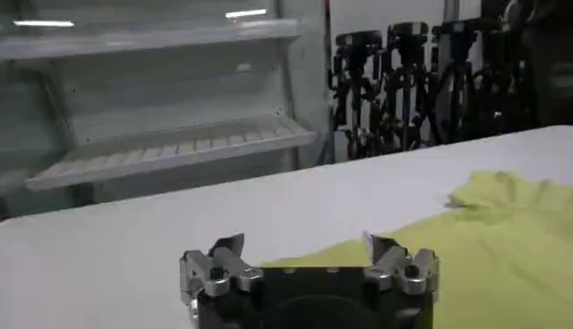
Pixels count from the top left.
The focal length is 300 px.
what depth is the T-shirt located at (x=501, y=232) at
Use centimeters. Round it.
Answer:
Approximately 33 centimeters.
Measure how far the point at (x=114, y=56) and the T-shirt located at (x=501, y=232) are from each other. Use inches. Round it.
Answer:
My estimate is 51 inches.
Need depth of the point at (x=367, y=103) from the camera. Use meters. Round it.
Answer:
Roughly 1.15 meters from the viewpoint.
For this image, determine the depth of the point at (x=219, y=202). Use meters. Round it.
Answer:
Roughly 0.47 meters.
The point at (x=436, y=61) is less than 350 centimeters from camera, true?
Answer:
Yes
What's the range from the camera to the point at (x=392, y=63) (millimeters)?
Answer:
It's 1315 millimeters away.
